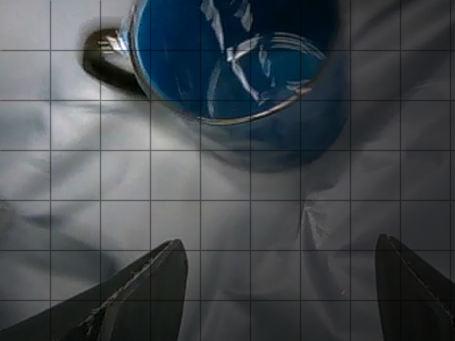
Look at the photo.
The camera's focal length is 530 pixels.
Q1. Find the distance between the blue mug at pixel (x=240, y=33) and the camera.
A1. 26.6cm

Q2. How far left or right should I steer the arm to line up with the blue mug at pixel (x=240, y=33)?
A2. left: 2.3cm

